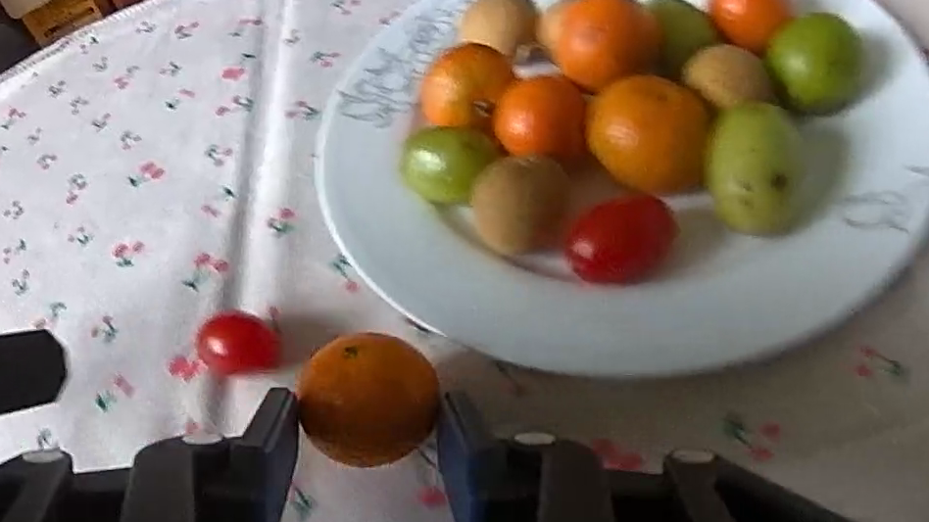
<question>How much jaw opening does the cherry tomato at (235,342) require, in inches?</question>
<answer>Around 1.0 in.</answer>
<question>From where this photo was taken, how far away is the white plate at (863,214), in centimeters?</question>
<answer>Around 16.1 cm.</answer>
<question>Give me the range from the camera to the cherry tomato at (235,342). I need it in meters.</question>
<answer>Around 0.207 m.</answer>
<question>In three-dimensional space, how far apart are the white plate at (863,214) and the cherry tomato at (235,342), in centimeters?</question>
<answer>Around 18.0 cm.</answer>
